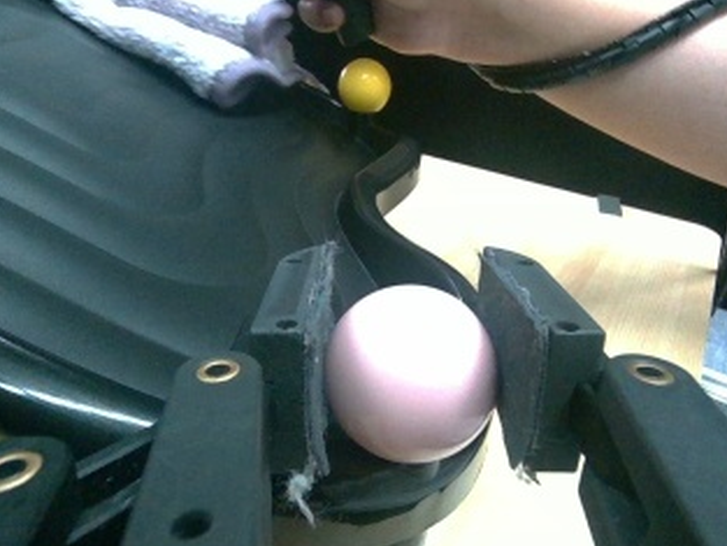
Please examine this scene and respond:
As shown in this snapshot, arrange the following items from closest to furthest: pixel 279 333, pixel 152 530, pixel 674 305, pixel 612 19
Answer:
pixel 152 530 < pixel 279 333 < pixel 612 19 < pixel 674 305

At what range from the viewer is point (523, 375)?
82 millimetres

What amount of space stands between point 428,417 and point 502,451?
17.4 cm

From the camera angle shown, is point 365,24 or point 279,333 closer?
point 279,333

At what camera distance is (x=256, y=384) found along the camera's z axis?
0.229ft

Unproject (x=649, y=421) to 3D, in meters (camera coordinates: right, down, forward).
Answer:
(0.035, 0.018, 0.061)

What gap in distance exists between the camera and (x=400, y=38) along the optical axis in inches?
10.87

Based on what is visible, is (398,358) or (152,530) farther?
(398,358)

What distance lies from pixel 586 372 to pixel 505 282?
2.2 cm

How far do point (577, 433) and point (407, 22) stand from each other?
0.247 m

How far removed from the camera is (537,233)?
44.0cm

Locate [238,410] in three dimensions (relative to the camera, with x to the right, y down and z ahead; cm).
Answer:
(-1.6, 1.8, 6.5)

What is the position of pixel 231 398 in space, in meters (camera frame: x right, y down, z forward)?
(-0.018, 0.017, 0.067)

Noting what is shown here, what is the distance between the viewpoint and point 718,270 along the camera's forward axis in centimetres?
39.4

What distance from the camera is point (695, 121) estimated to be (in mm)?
252

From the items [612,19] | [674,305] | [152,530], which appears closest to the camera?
[152,530]

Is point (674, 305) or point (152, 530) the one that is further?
point (674, 305)

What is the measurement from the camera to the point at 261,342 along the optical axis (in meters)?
0.076

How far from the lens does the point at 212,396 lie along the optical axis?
6.7 cm

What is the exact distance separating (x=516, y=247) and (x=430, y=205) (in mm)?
99

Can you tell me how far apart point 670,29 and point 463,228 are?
0.227 metres

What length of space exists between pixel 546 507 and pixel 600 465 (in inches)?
6.63

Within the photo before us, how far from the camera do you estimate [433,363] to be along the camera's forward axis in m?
0.088
